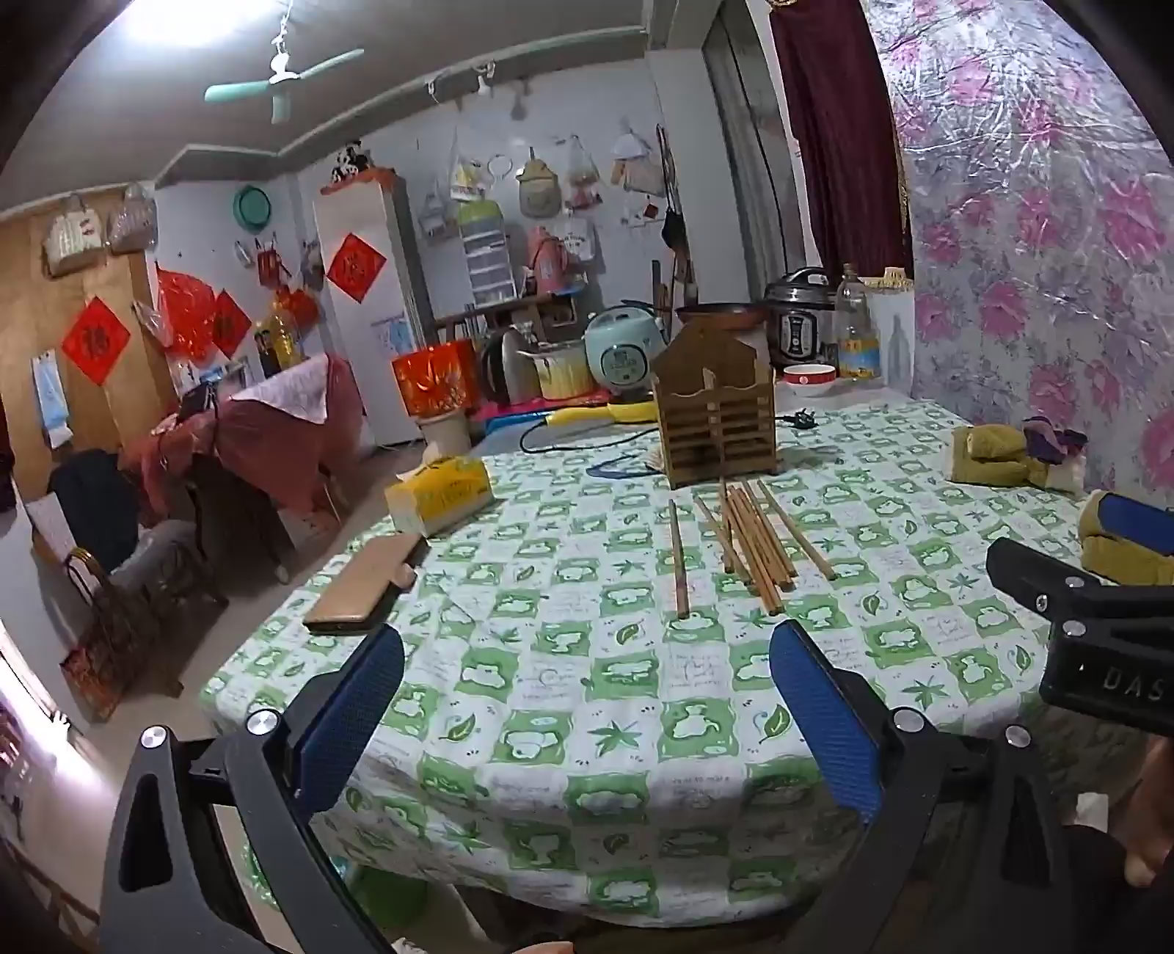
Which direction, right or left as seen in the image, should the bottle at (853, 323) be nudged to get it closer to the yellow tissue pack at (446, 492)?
Left.
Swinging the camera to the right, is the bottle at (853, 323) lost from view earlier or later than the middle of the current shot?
Later.
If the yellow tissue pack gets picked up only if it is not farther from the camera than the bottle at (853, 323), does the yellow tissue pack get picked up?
Yes.
